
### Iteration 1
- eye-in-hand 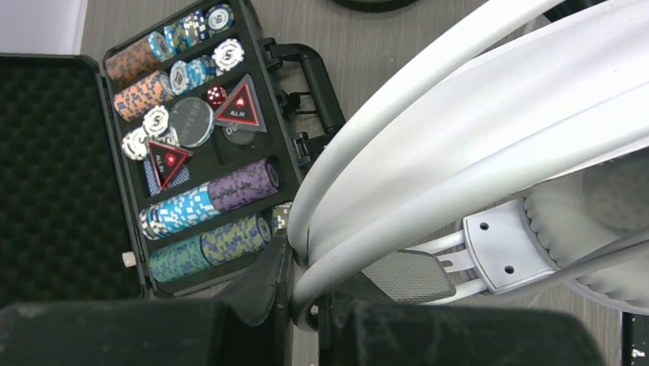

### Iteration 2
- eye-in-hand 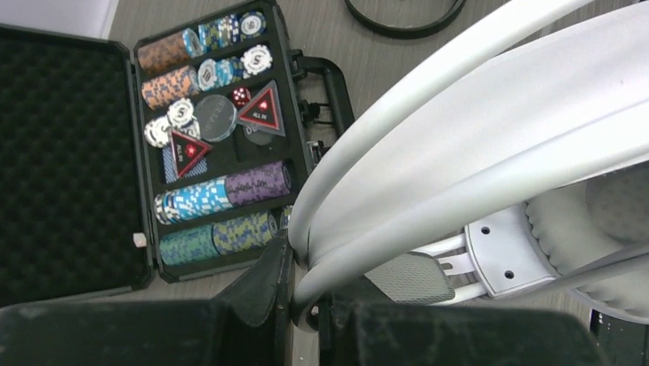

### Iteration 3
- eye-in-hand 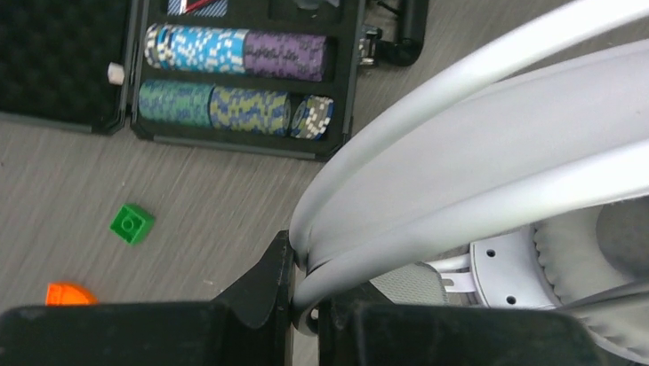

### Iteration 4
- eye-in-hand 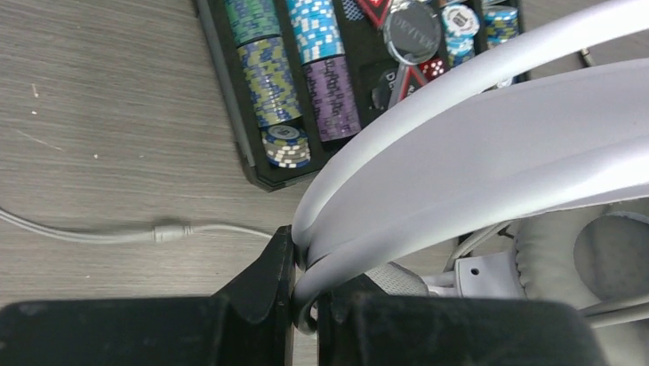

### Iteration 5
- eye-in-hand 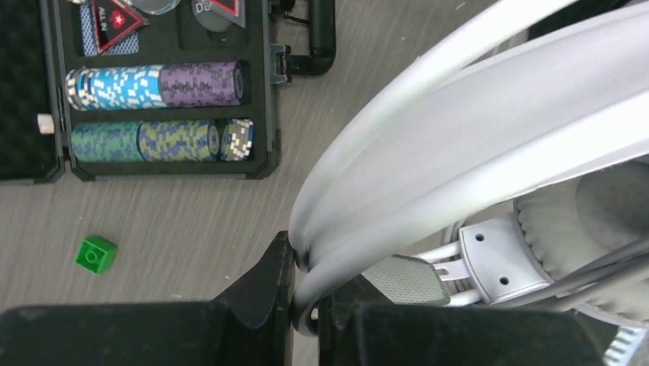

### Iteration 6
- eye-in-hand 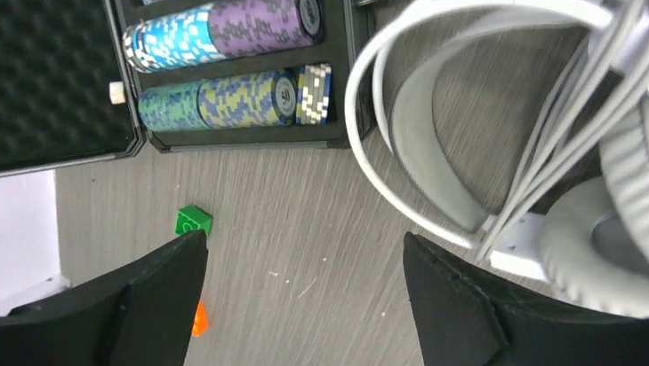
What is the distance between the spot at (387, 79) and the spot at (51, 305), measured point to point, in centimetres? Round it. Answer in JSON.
{"result_cm": 26}
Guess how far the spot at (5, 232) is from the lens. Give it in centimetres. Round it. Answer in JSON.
{"result_cm": 53}
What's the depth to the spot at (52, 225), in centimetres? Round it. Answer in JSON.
{"result_cm": 58}
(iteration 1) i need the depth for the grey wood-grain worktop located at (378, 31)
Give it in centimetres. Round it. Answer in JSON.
{"result_cm": 45}
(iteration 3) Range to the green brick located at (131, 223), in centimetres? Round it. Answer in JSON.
{"result_cm": 40}
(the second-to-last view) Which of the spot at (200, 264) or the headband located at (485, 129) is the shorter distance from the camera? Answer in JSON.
{"result": "headband located at (485, 129)"}
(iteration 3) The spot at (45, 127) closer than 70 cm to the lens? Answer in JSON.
{"result": true}
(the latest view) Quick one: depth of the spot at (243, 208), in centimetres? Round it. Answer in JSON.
{"result_cm": 39}
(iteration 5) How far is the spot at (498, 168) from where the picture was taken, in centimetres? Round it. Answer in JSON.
{"result_cm": 7}
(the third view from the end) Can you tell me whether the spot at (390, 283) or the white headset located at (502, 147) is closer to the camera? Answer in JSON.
{"result": "white headset located at (502, 147)"}
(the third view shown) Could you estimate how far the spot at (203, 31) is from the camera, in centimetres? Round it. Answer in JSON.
{"result_cm": 34}
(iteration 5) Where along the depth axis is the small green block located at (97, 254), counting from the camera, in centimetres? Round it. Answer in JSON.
{"result_cm": 42}
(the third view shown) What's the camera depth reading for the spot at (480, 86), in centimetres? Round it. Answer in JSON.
{"result_cm": 8}
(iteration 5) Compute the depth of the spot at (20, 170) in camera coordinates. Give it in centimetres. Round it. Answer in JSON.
{"result_cm": 36}
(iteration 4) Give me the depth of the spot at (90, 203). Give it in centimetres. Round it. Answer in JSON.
{"result_cm": 32}
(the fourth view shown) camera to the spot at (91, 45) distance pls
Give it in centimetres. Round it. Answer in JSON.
{"result_cm": 31}
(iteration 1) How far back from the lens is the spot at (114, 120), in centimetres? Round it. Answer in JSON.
{"result_cm": 47}
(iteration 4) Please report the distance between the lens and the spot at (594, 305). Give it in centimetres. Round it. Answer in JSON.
{"result_cm": 18}
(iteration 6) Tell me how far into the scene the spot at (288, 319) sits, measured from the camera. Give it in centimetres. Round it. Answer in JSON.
{"result_cm": 41}
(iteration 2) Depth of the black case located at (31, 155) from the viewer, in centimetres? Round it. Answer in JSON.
{"result_cm": 43}
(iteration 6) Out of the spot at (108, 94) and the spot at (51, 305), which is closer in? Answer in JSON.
{"result": "spot at (51, 305)"}
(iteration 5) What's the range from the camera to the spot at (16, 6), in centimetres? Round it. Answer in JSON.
{"result_cm": 35}
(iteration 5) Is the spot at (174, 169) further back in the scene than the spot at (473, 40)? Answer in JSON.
{"result": true}
